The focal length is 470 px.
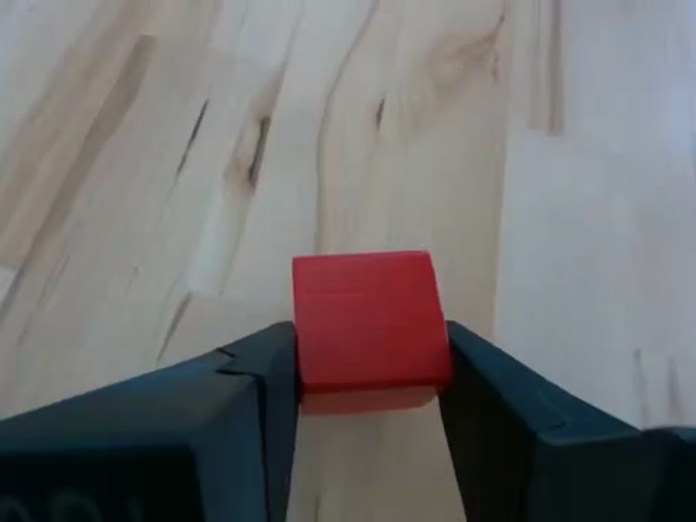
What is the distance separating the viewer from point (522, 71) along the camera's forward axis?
179 mm

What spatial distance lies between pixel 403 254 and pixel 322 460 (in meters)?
0.06

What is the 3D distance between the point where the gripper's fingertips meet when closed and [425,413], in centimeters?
3.0

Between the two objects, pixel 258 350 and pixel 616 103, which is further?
pixel 616 103

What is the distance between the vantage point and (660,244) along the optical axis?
15.8cm

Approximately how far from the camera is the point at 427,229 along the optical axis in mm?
146

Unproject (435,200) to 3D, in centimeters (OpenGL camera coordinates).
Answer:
(2.8, 1.9, -15.1)

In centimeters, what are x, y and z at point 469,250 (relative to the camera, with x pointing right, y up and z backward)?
(3.7, 0.3, -14.6)

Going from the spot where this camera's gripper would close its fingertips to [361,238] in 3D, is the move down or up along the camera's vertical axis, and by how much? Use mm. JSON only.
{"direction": "up", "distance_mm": 27}

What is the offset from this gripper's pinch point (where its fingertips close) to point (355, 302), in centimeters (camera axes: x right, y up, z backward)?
(-0.2, 1.2, 1.2)

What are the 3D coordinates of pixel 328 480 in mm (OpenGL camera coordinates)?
(-5, -54, -114)

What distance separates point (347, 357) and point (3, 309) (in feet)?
0.31

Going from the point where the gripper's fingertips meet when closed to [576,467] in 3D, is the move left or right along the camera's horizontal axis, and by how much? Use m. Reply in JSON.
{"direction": "right", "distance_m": 0.022}

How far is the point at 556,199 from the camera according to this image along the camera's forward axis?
0.16 m

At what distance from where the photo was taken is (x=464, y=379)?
0.279 feet

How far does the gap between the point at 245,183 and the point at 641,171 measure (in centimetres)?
13.6

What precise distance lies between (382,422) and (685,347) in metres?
0.10

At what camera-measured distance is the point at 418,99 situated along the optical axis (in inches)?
6.56

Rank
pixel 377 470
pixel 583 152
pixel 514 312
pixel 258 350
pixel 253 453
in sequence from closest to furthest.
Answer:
pixel 253 453, pixel 258 350, pixel 377 470, pixel 514 312, pixel 583 152

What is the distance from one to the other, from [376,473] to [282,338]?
0.155ft

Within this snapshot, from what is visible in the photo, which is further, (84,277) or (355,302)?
(84,277)

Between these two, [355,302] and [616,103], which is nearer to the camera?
[355,302]

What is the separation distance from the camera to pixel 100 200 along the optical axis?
0.437 feet

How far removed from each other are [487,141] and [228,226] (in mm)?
93

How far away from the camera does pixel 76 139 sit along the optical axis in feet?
0.46

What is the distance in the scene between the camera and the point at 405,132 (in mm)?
160

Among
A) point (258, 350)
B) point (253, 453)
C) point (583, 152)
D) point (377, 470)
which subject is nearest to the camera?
point (253, 453)
